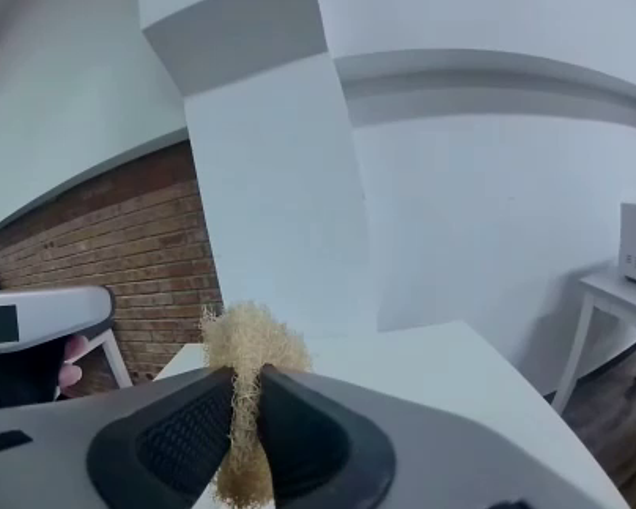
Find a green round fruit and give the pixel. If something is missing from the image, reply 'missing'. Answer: missing
Quick one: depth of the surface at [148, 103]? Answer: ~0.535 meters
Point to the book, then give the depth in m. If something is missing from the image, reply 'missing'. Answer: missing
Locate a scrubber and estimate the distance from the camera (m). If something is missing from the image, reply 'missing'. Answer: [244, 342], 0.104 meters
